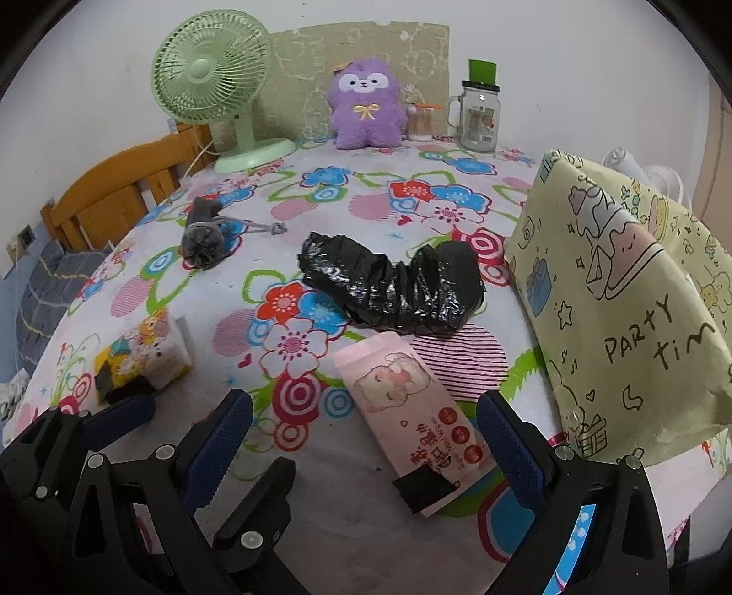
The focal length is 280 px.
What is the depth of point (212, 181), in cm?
40.9
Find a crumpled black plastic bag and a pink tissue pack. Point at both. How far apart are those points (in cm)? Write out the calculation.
Crumpled black plastic bag: at (394, 284), depth ≈ 14.9 cm
Pink tissue pack: at (412, 426), depth ≈ 11.5 cm
Difference across the image ≈ 6.5 cm
Depth difference = 14.9 − 11.5 = 3.4 cm
Distance = √(difference across the image² + depth difference²) = √(6.5² + 3.4²) = 7.3 cm
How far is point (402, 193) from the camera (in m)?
0.292
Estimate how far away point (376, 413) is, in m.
0.121
